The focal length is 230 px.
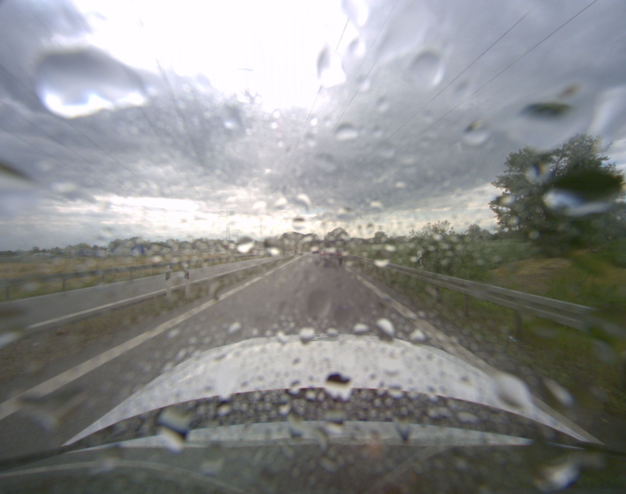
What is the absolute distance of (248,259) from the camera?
122 ft

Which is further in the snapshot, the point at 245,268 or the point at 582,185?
the point at 582,185

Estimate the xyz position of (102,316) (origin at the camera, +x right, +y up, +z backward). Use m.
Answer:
(-5.03, -1.63, -5.48)

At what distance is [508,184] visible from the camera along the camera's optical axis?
170 feet

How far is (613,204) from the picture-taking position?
1780 inches

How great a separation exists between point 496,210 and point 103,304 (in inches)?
2804

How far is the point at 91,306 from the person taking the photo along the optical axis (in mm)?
6502

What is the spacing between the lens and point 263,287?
9.07 meters

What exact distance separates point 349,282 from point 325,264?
761cm

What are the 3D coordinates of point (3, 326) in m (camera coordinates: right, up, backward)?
(-6.51, -1.66, -4.85)

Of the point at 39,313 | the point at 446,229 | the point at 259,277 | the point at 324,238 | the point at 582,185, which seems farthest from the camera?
the point at 582,185

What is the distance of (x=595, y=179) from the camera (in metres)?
41.1

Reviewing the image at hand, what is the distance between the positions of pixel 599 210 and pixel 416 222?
62.3m

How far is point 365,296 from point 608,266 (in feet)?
120

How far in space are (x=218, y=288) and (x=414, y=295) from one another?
22.4ft

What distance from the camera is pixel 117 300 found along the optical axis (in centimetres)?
699

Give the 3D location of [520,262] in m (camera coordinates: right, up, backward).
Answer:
(31.82, -2.56, -36.71)

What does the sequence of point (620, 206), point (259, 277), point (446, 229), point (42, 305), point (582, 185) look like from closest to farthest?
point (42, 305) < point (259, 277) < point (446, 229) < point (582, 185) < point (620, 206)

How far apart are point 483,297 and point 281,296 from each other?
5088 mm

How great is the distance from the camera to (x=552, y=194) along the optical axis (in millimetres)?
41103

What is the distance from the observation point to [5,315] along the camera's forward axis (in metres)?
6.01

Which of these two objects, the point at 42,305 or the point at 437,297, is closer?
the point at 437,297

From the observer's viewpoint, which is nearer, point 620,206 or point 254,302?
point 254,302
